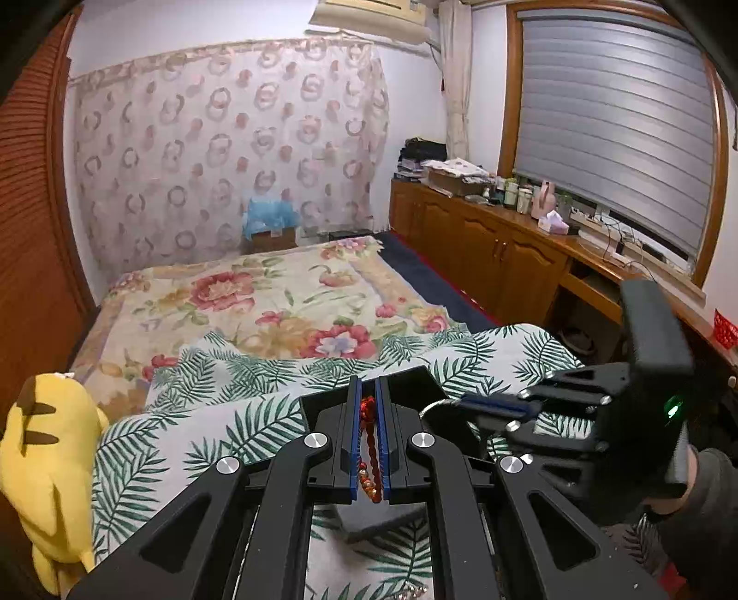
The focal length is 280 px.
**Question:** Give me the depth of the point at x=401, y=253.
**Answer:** 1.338 m or so.

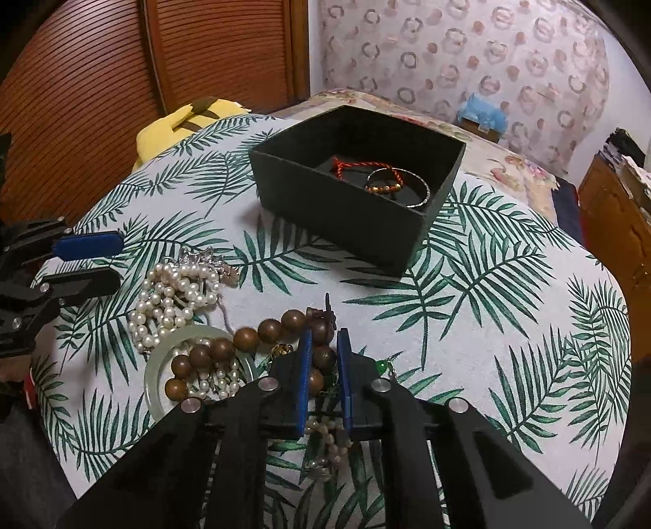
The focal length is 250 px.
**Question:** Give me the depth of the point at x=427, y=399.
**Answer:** 0.115 m or so.

